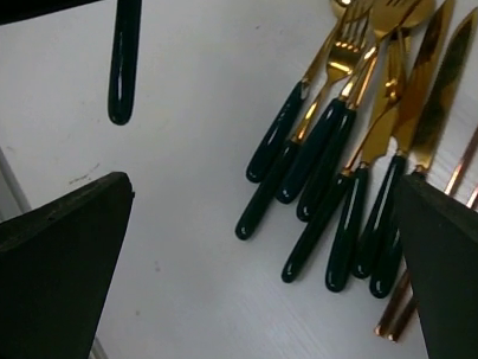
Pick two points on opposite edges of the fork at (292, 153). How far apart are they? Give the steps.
Actual size ≈ 17.3 cm
Edge pixels: (252, 234), (361, 19)
Size in pixels = √((361 - 252)² + (234 - 19)²) = 241 px
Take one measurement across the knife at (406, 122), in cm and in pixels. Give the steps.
Actual size ≈ 19.0 cm
Edge pixels: (360, 278), (443, 3)
Size in pixels = √((443 - 360)² + (278 - 3)²) = 287 px
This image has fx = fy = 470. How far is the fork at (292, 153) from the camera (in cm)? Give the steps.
Depth = focal length × actual size / size in pixels = 470 × 17.3 / 241 = 33.7 cm
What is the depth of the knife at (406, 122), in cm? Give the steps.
Depth = focal length × actual size / size in pixels = 470 × 19.0 / 287 = 31.1 cm
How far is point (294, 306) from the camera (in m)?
0.313
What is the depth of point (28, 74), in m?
0.515
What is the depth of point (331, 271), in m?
0.297
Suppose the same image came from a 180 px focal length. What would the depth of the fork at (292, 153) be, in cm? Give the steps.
Depth = focal length × actual size / size in pixels = 180 × 17.3 / 241 = 12.9 cm
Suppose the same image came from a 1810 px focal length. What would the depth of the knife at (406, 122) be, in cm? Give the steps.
Depth = focal length × actual size / size in pixels = 1810 × 19.0 / 287 = 119.8 cm
